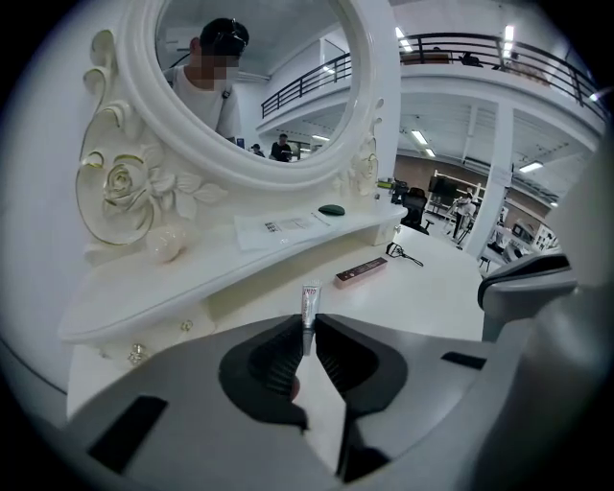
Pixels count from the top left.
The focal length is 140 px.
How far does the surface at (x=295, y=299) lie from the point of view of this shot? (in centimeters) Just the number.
22

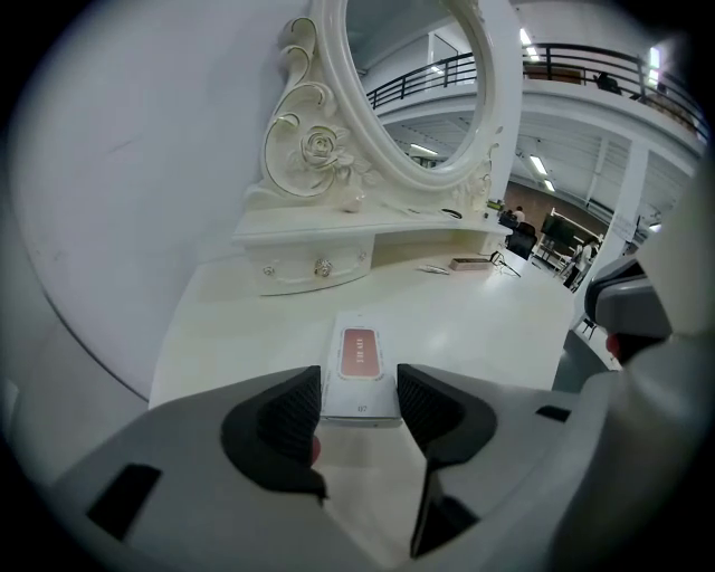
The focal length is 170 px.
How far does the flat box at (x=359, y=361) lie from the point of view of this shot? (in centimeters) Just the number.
11

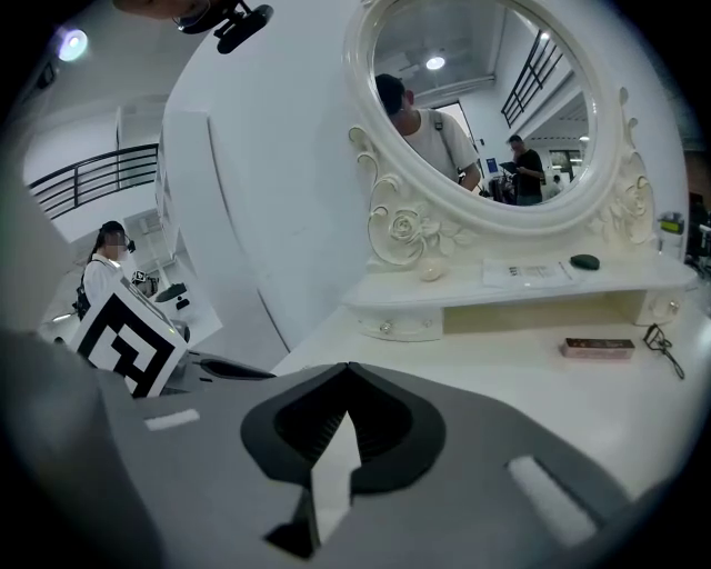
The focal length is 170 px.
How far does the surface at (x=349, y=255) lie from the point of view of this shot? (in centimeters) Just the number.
47

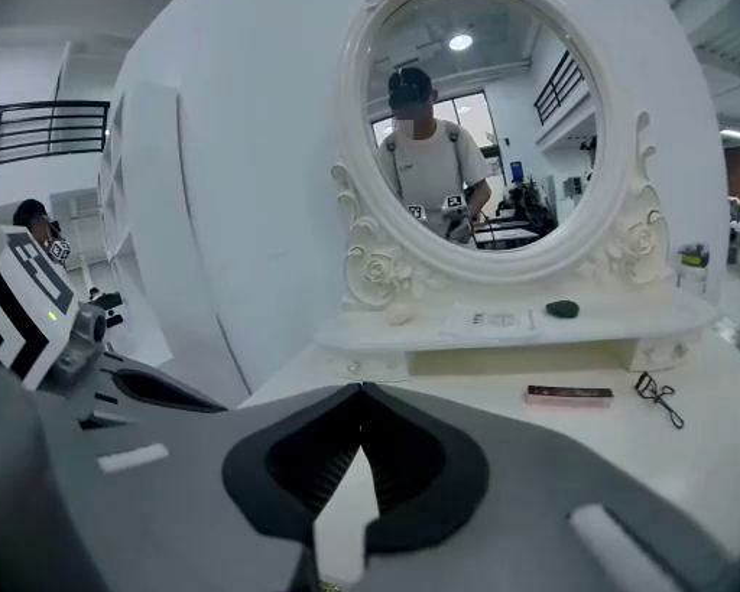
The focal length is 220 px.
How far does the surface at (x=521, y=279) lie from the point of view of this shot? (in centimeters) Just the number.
34

